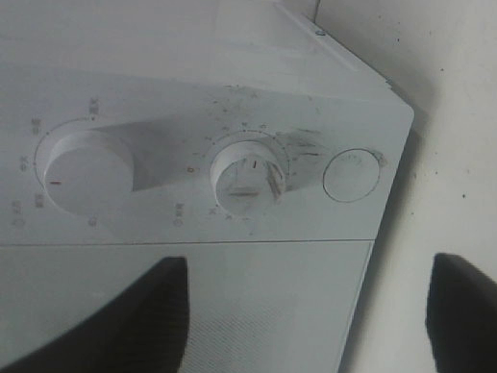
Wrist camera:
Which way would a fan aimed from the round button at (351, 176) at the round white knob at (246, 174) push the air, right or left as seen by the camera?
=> left
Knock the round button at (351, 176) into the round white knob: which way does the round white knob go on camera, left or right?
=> left
